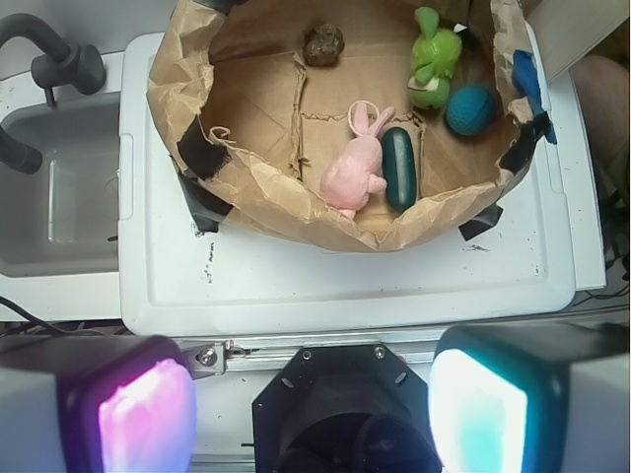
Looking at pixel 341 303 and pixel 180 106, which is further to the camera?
pixel 341 303

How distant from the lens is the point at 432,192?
27.4 centimetres

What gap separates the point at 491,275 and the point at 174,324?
28.0 cm

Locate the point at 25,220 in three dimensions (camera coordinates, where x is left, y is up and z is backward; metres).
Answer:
(0.326, 0.025, -0.362)

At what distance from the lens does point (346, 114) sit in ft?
0.957

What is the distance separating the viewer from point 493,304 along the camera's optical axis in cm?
26.9

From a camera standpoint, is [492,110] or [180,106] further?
[492,110]

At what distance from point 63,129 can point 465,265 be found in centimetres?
45.1

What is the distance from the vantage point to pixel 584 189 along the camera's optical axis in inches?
10.83

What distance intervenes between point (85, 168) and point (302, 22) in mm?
299

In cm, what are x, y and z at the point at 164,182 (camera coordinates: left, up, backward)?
(12.4, 5.4, -29.5)

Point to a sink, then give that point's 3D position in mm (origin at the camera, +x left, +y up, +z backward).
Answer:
[60,186], at (293, 67, -381)

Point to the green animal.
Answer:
(433, 57)

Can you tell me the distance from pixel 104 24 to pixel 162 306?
28.1 cm

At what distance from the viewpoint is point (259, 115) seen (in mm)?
294

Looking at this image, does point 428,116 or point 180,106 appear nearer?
point 180,106

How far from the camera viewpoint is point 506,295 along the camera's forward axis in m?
0.270

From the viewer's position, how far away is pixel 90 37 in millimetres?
308

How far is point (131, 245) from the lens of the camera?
291 mm
